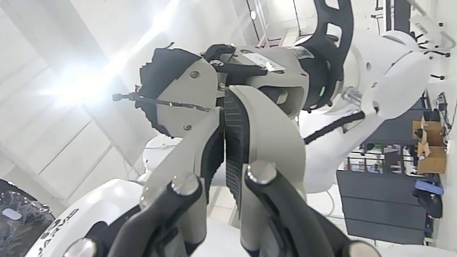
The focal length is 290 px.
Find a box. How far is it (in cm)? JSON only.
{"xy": [431, 153], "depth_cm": 397.0}
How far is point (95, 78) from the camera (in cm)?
514.1
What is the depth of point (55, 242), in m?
0.378
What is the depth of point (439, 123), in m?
3.909
